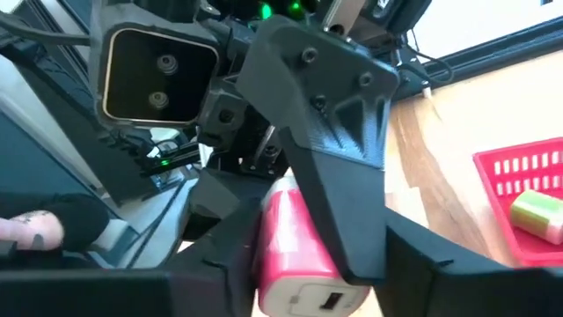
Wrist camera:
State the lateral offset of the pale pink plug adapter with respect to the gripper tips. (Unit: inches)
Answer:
Left: 0.2 in.
